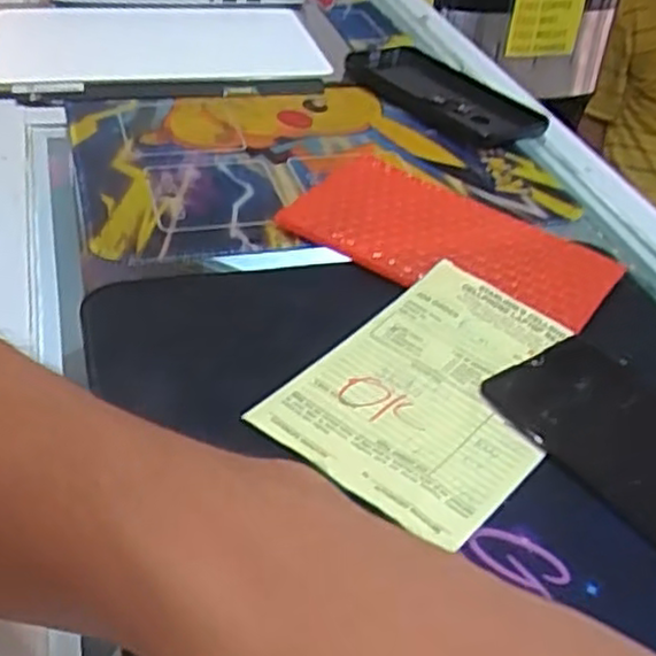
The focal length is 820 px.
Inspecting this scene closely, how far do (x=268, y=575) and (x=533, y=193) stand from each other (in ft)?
1.42

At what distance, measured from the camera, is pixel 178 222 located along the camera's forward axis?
0.47 meters

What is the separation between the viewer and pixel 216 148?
537 millimetres

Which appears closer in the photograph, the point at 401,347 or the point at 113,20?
the point at 401,347

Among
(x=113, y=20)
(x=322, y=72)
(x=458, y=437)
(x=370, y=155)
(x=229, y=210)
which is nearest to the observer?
(x=458, y=437)

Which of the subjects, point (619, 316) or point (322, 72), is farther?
point (322, 72)

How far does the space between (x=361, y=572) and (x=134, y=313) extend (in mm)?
283

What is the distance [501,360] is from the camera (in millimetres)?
392

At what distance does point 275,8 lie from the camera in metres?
0.76

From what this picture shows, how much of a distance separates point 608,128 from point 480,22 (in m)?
0.56

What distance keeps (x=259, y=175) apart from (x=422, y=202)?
0.346 ft

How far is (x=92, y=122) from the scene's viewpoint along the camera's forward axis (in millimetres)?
547

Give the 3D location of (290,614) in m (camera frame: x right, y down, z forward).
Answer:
(-0.007, 0.050, 0.145)

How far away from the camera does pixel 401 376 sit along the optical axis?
0.38 metres

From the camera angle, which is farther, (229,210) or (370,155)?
(370,155)

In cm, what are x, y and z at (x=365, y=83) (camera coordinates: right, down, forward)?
(2.9, -19.0, 64.4)

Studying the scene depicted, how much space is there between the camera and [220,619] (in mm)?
143

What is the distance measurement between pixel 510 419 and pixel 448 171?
22.6cm

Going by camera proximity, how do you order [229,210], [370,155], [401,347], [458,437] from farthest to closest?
[370,155]
[229,210]
[401,347]
[458,437]

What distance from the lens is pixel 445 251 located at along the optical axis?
1.487ft

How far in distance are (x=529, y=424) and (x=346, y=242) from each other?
0.472ft

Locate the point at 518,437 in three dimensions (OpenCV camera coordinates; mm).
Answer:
(83, 48, 362)

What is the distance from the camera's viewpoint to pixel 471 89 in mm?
637
